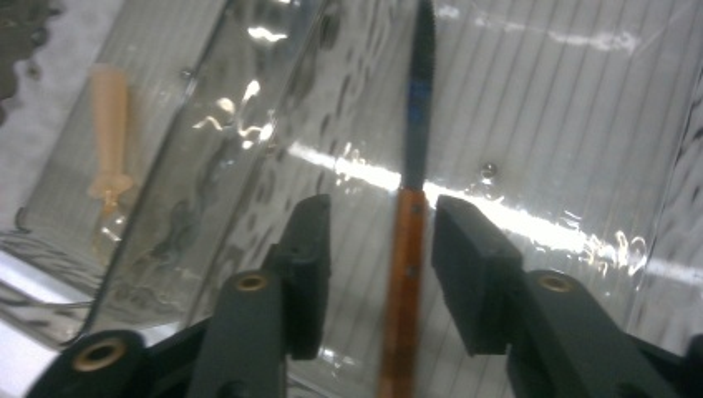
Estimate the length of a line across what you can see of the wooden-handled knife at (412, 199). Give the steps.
Physical span ≈ 1.4 cm
Endpoints: (396, 198), (424, 201)
Span in the image = sqrt((424 - 396)^2 + (201 - 198)^2) = 28 px
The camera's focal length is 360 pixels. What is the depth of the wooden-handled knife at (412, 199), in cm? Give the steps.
Distance from the camera = focal length * physical span / span in the image = 360 * 1.4 / 28 = 18.0 cm
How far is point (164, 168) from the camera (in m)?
0.13
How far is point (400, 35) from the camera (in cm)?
20.0
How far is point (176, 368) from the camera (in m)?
0.06
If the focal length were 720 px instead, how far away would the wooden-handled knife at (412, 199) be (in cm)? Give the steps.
Distance from the camera = focal length * physical span / span in the image = 720 * 1.4 / 28 = 36.0 cm
